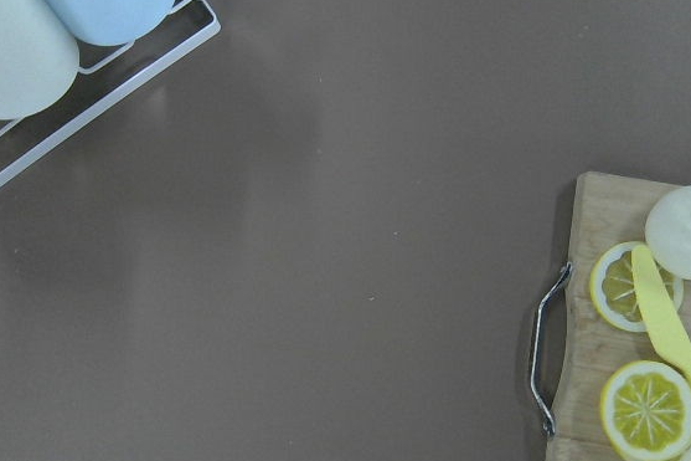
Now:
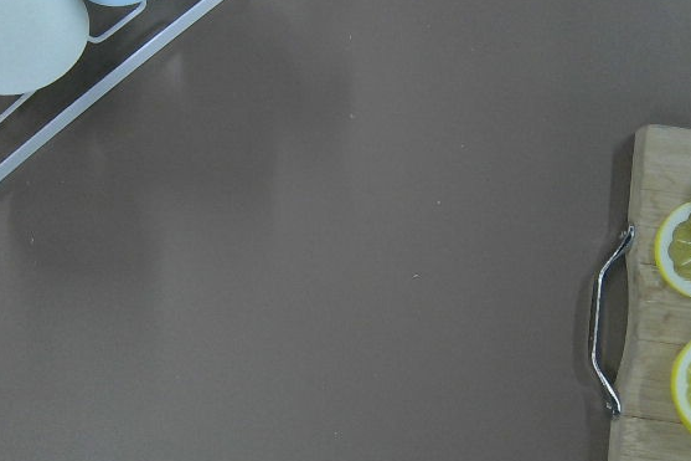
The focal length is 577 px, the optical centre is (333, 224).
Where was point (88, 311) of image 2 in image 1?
[65, 321]
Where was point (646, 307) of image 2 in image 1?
[581, 337]
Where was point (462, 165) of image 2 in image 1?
[418, 200]
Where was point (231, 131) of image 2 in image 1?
[208, 159]
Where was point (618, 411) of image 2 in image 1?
[553, 432]
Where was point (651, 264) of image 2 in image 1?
[587, 297]
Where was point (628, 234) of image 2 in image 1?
[566, 269]
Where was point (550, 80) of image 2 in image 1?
[501, 125]
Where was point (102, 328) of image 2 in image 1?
[76, 338]
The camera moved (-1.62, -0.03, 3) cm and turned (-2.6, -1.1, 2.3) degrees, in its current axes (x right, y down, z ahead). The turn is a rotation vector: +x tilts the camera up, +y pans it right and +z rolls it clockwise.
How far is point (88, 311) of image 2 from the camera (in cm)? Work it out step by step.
Same point in image 1: (65, 321)
Lens distortion: small
Corrected for the turn = (65, 321) rotated by (2.6, 1.1, -2.3) degrees = (84, 304)
Parallax in y = 304 − 311 = -7 px, too small to triangulate
Depth by eye ≈ 36.7 cm
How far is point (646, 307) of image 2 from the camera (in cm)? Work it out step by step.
Same point in image 1: (581, 337)
Lens distortion: small
Corrected for the turn = (581, 337) rotated by (2.6, 1.1, -2.3) degrees = (596, 301)
Parallax in x = 596 − 646 = -50 px
Pixels from centre = 596 − 333 = 263 px
Depth = (focal length × move right − pixels from centre × move ahead) ÷ parallax = (577 × (-1.62) − 263 × 3) ÷ (-50) = (-934.74 − 789) ÷ (-50) = -1723.74 ÷ (-50) = 34.5 cm
